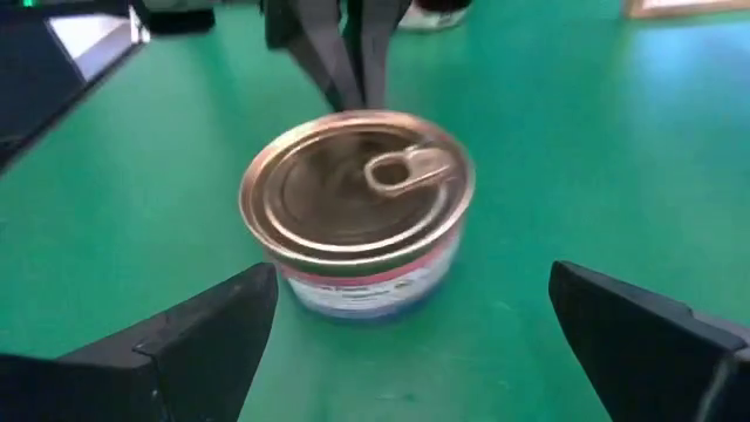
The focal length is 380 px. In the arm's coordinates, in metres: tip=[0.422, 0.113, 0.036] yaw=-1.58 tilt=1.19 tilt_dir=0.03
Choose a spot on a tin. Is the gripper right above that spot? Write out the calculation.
Tin: pixel (373, 256)
Spot straight below the gripper: (418, 347)
Error right in the image ≈ -0.012 m
Error up in the image ≈ 0.009 m
Image right, in the arm's axes = (cos(yaw), sin(yaw)) = (cos(-1.58), sin(-1.58)) = (-0.009, -1.000)
Image up, in the arm's axes = (-sin(yaw), cos(yaw)) = (1.000, -0.009)
Move = error right · image right + error up · image up = -0.012 · (-0.009, -1.000) + 0.009 · (1.000, -0.009) = (0.009, 0.012) m
Goal = tip + move = (0.422, 0.113) + (0.009, 0.012) = (0.431, 0.125) m
Distance to move = √(0.009² + 0.012²) = 0.015 m
Lined up (within 0.02 m)? 0.015 < 0.02, so yes
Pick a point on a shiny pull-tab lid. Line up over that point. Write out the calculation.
Shiny pull-tab lid: pixel (404, 170)
Spot straight below the gripper: (418, 347)
Error right in the image ≈ 0.000 m
Error up in the image ≈ 0.047 m
Image right, in the arm's axes = (cos(yaw), sin(yaw)) = (cos(-1.58), sin(-1.58)) = (-0.009, -1.000)
Image up, in the arm's axes = (-sin(yaw), cos(yaw)) = (1.000, -0.009)
Move = error right · image right + error up · image up = 0.000 · (-0.009, -1.000) + 0.047 · (1.000, -0.009) = (0.047, 0.000) m
Goal = tip + move = (0.422, 0.113) + (0.047, 0.000) = (0.469, 0.113) m
Distance to move = √(0.047² + 0.000²) = 0.047 m
Lined up to begin with (within 0.02 m)? 0.047 ≥ 0.02, so no
